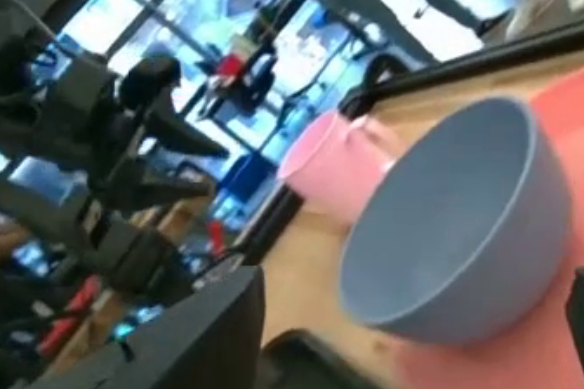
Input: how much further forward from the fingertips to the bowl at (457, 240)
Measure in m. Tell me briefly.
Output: About 0.253 m along the axis.
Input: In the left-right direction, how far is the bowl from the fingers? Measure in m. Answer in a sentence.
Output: My estimate is 0.043 m right.
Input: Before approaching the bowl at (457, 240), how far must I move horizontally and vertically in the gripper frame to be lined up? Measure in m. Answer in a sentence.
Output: Move 0.043 m right and 0.102 m down.
